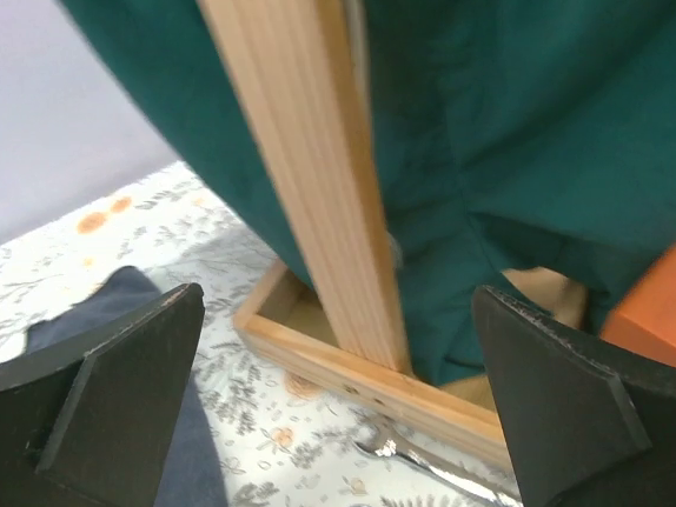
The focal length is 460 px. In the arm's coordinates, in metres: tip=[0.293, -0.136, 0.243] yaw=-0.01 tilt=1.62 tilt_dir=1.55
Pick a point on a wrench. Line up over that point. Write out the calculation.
Wrench: at (386, 444)
Going straight down, the gripper lands at: (393, 485)
Gap right in the picture: about -0.003 m
Gap up in the picture: about 0.028 m
Picture right, in the arm's axes = (cos(yaw), sin(yaw)) = (cos(-0.01), sin(-0.01)) = (1.000, -0.010)
Picture up, in the arm's axes = (-sin(yaw), cos(yaw)) = (0.010, 1.000)
Move = gap right * picture right + gap up * picture up = -0.003 * (1.000, -0.010) + 0.028 * (0.010, 1.000) = (-0.003, 0.028) m
New position = tip + move = (0.293, -0.136) + (-0.003, 0.028) = (0.290, -0.108) m
Distance to move = sqrt((-0.003)^2 + 0.028^2) = 0.028 m
Lined up to begin with (within 0.02 m)? 0.028 >= 0.02, so no
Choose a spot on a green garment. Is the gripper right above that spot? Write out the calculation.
Green garment: at (551, 87)
Going straight down, the gripper lands at: (393, 485)
Gap right in the picture: about 0.096 m
Gap up in the picture: about 0.103 m
Picture right, in the arm's axes = (cos(yaw), sin(yaw)) = (cos(-0.01), sin(-0.01)) = (1.000, -0.010)
Picture up, in the arm's axes = (-sin(yaw), cos(yaw)) = (0.010, 1.000)
Move = gap right * picture right + gap up * picture up = 0.096 * (1.000, -0.010) + 0.103 * (0.010, 1.000) = (0.097, 0.102) m
New position = tip + move = (0.293, -0.136) + (0.097, 0.102) = (0.390, -0.034) m
Distance to move = sqrt(0.097^2 + 0.102^2) = 0.141 m
Lined up (within 0.02 m)? 0.141 >= 0.02, so no
